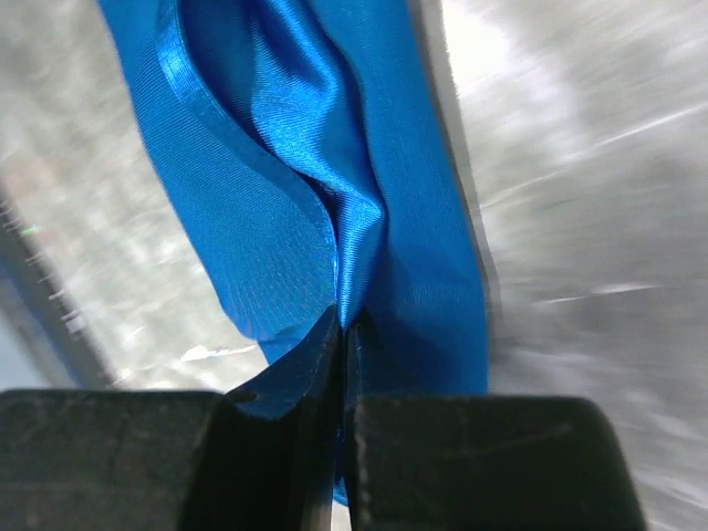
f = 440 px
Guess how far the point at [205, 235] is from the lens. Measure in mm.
roughly 159 millimeters
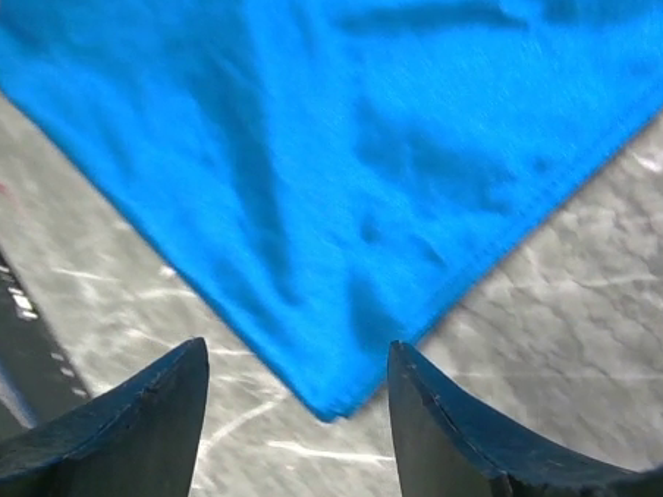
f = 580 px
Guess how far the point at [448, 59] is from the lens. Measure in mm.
roughly 191 millimeters
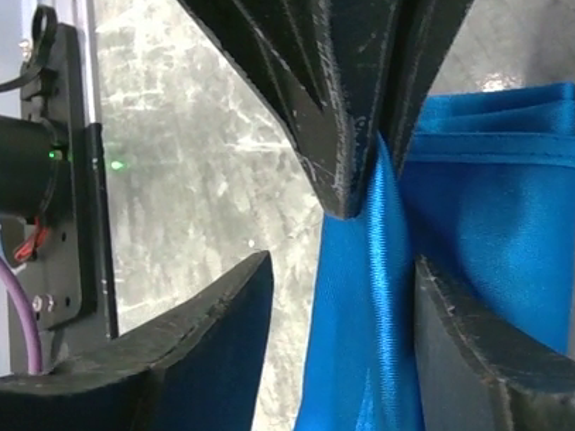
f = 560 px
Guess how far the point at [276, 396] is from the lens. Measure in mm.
roughly 234 millimeters
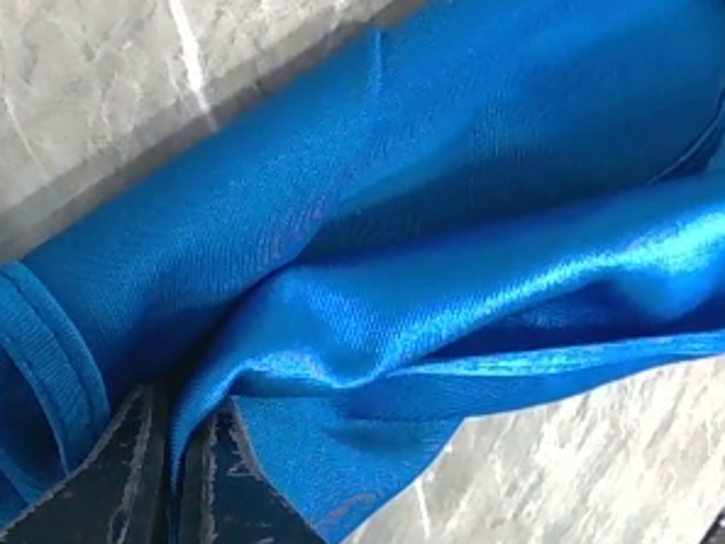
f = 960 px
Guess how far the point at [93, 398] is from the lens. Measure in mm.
roughly 126 millimeters
